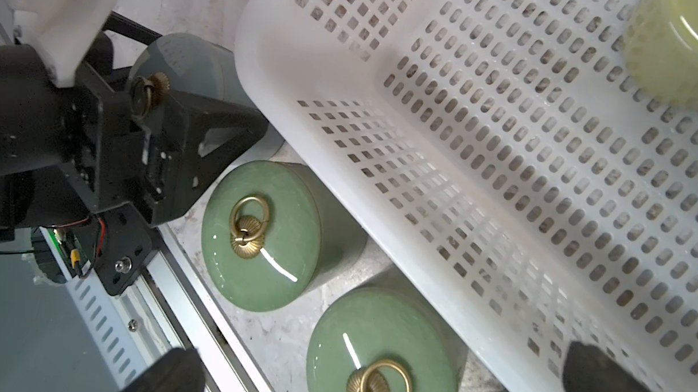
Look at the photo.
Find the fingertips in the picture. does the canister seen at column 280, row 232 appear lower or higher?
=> higher
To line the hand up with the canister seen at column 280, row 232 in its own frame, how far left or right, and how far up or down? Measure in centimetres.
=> left: 5.8, down: 4.3
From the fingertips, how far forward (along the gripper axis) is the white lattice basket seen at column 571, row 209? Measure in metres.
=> 0.140
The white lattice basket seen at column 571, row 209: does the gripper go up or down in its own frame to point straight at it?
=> down
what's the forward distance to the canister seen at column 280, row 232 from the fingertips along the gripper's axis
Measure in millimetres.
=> 103
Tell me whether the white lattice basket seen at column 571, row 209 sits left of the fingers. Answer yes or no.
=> no
